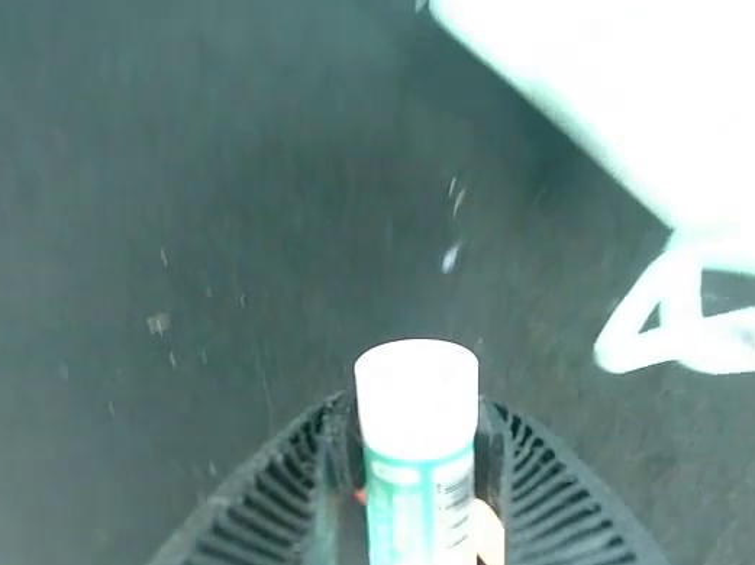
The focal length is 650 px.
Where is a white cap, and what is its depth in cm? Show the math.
Location: (415, 384)
Edges: (358, 399), (477, 399)
Span in the image = 477 - 358 = 119 px
Real span: about 2.2 cm
Depth = focal length * real span / span in the image = 650 * 2.2 / 119 = 12.0 cm
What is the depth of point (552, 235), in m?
0.218
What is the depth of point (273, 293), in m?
0.207
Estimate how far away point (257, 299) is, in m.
0.206
